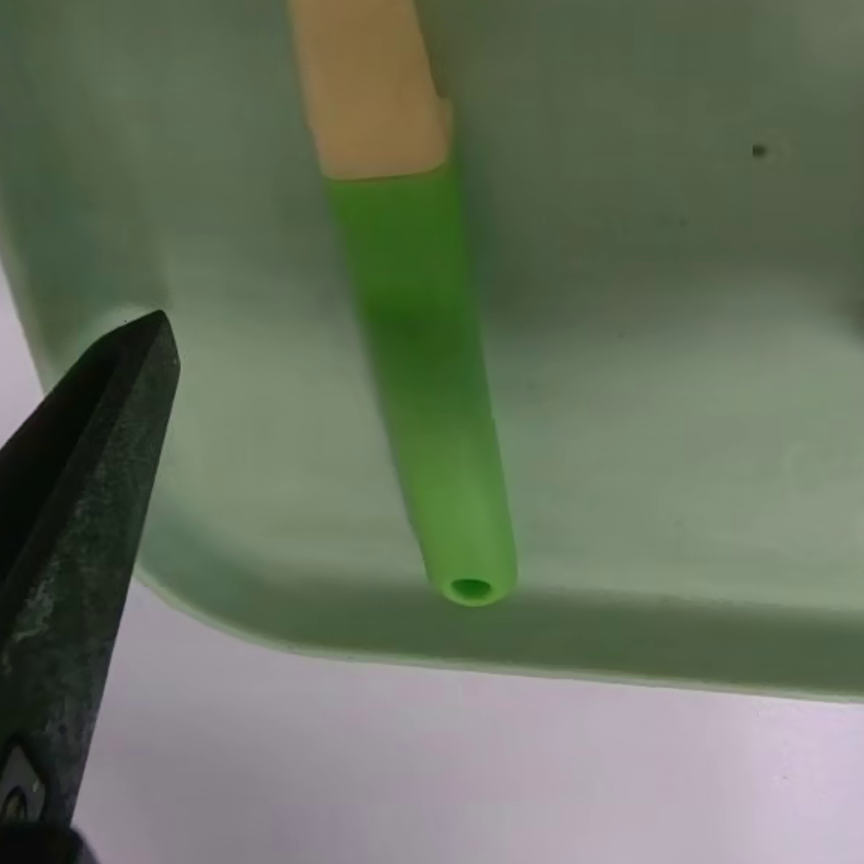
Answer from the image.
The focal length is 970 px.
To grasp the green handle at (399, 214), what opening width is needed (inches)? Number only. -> 0.6
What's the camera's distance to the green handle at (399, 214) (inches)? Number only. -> 4.3
